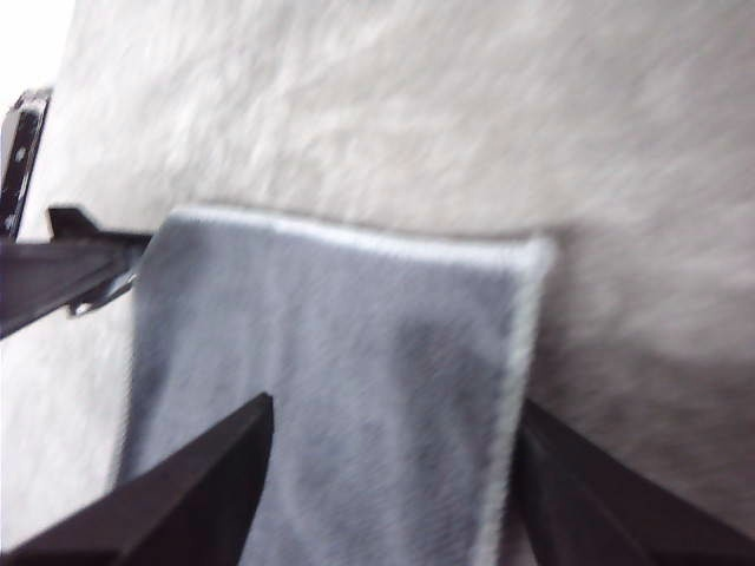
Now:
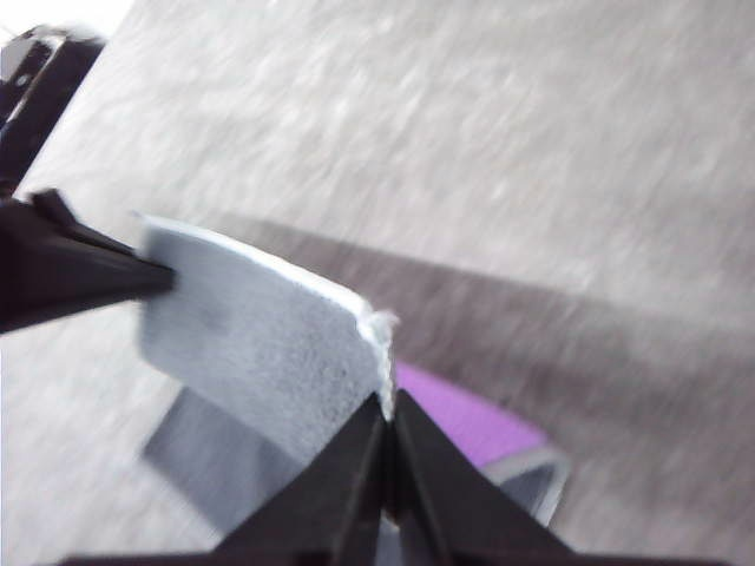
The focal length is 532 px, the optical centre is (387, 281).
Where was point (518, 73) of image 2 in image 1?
[357, 144]
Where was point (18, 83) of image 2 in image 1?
[17, 158]
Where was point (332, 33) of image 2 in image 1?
[190, 94]
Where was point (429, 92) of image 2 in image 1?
[276, 176]
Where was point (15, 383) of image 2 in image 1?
[16, 531]
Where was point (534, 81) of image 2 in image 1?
[375, 157]
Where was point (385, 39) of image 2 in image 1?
[232, 99]
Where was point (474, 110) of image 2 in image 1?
[318, 204]
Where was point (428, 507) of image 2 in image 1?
on the gripper
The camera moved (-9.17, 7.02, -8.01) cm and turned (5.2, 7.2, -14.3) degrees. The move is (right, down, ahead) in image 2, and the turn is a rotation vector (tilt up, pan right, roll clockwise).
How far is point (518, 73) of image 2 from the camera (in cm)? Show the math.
In image 1: (357, 144)
Lens distortion: small
Corrected for the turn = (357, 144) rotated by (-5.2, -7.2, 14.3) degrees = (320, 181)
Disparity in x = 320 - 518 = -198 px
Pixels from centre = 320 - 387 = -67 px
Depth = (focal length · move right - pixels from centre · move ahead) / disparity = (532 · (-9.17) - (-67) · (-8.01)) / (-198) = (-4878.44 - 536.67) / (-198) = -5415.11 / (-198) = 27.3 cm
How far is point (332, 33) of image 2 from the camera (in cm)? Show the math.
In image 1: (190, 94)
Lens distortion: small
Corrected for the turn = (190, 94) rotated by (-5.2, -7.2, 14.3) degrees = (167, 87)
Disparity in x = 167 - 332 = -165 px
Pixels from centre = 167 - 387 = -220 px
Depth = (focal length · move right - pixels from centre · move ahead) / disparity = (532 · (-9.17) - (-220) · (-8.01)) / (-165) = (-4878.44 - 1762.2) / (-165) = -6640.64 / (-165) = 40.2 cm
